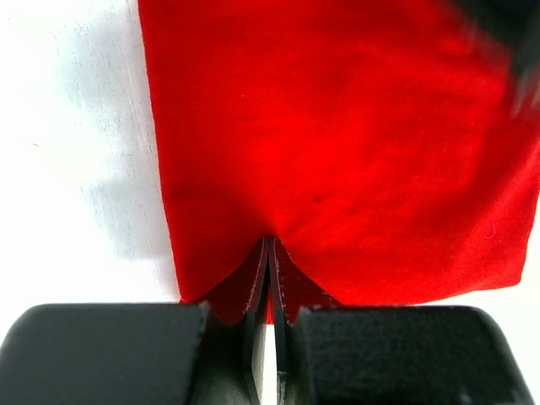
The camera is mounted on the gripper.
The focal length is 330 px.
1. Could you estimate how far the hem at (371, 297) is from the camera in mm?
160 mm
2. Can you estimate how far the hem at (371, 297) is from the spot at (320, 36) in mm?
118 mm
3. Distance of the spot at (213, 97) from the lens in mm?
124 mm
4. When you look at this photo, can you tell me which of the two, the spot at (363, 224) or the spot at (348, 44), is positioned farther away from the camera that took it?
the spot at (363, 224)
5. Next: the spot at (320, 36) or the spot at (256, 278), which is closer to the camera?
the spot at (256, 278)
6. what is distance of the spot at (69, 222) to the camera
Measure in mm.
127 mm
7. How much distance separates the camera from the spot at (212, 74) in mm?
121 mm
